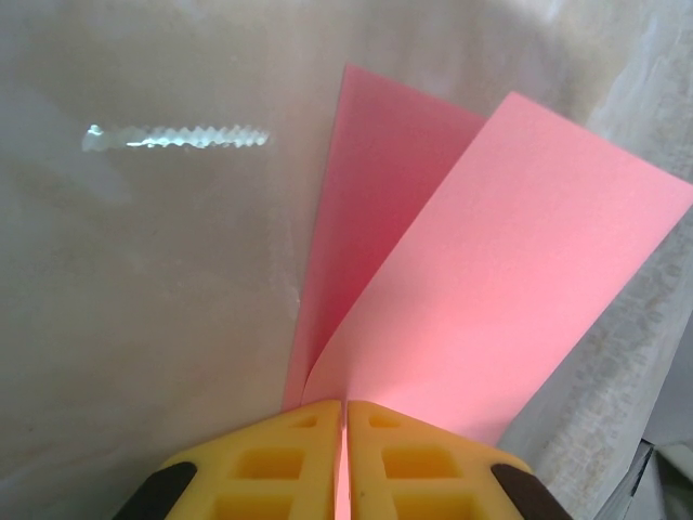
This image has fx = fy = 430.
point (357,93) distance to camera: 7.0cm.
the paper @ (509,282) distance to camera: 12.6cm.
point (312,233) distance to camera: 7.4cm.
